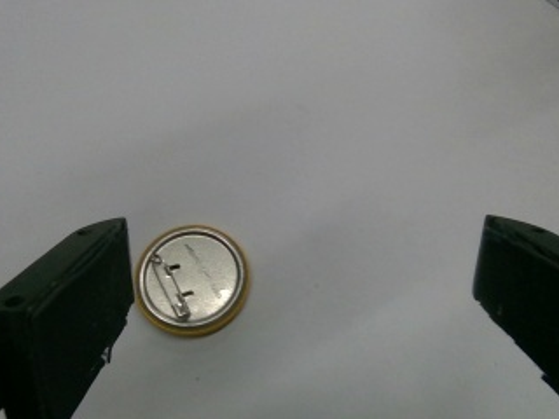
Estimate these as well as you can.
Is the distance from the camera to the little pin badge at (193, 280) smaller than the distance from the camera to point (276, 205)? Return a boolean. True
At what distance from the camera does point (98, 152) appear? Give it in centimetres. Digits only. 17.3
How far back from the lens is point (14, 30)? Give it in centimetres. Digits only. 20.7
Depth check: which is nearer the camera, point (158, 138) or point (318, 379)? point (318, 379)
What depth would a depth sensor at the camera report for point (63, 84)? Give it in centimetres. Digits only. 19.1
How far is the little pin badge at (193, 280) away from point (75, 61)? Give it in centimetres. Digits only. 14.3
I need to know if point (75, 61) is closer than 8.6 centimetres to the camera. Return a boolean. False
